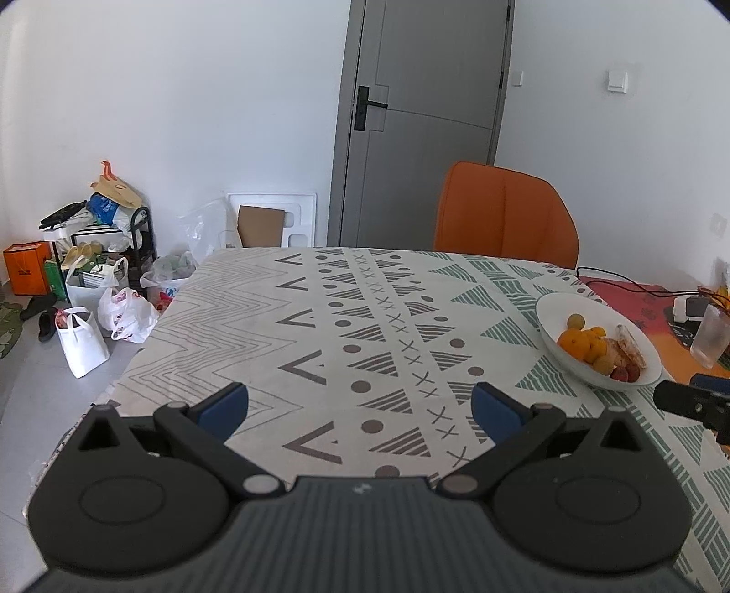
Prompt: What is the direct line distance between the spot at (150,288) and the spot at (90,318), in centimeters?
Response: Roughly 43.9cm.

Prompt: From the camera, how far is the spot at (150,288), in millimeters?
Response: 1447mm, roughly.

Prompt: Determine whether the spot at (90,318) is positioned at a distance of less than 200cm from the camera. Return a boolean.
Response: True

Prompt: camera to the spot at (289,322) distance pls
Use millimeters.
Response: That's 378mm.

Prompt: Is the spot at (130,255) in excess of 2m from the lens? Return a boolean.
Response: False

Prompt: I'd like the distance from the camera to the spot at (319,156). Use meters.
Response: About 1.580m from the camera.

